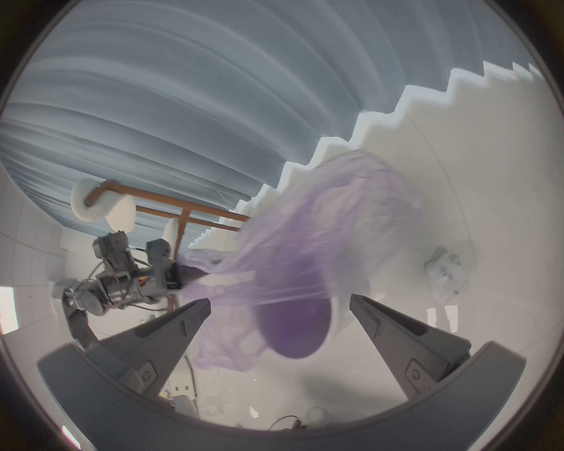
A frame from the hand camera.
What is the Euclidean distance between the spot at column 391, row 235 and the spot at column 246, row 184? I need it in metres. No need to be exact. 0.68 m
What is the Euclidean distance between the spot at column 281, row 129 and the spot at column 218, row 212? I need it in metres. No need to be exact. 0.38 m
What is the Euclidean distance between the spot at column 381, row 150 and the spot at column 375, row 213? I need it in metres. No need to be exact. 0.21 m
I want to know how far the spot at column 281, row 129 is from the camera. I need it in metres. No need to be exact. Looks like 0.48 m.
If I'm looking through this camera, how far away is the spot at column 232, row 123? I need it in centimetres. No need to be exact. Estimated at 48 cm.
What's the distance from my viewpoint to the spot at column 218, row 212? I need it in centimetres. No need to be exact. That's 56 cm.
